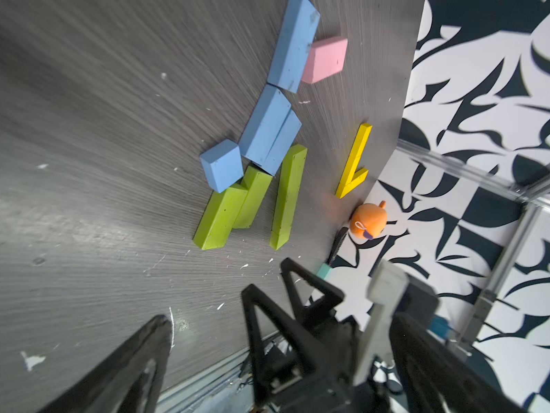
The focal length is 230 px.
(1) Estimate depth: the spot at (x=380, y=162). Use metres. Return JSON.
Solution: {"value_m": 0.75}
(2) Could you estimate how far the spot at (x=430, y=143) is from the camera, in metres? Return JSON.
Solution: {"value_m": 0.79}
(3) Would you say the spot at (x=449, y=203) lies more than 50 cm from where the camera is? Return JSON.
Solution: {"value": true}
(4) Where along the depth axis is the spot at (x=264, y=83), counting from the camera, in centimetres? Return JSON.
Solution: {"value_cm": 20}
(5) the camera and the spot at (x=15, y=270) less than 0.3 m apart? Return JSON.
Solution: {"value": true}
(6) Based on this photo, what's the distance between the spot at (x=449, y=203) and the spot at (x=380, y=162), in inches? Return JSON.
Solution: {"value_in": 12}
